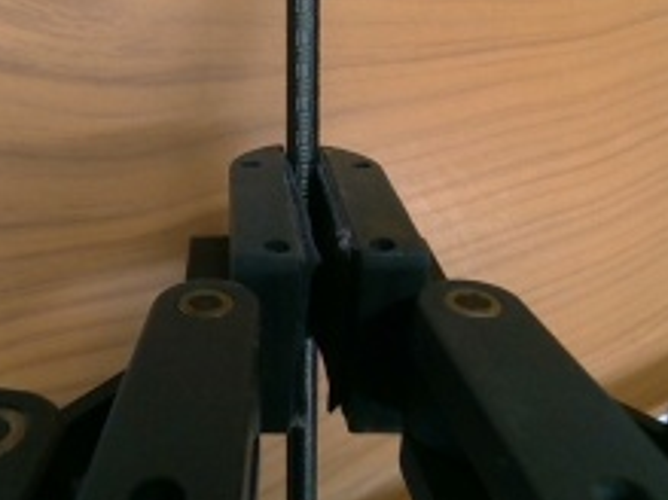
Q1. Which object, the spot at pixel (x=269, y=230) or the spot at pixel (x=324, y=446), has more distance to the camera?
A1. The spot at pixel (x=324, y=446)

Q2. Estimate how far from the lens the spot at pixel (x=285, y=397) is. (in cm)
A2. 8.1 centimeters

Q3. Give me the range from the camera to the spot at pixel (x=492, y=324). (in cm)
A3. 7.2 centimeters

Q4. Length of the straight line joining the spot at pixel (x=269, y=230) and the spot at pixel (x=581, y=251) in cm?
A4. 9.9 centimeters

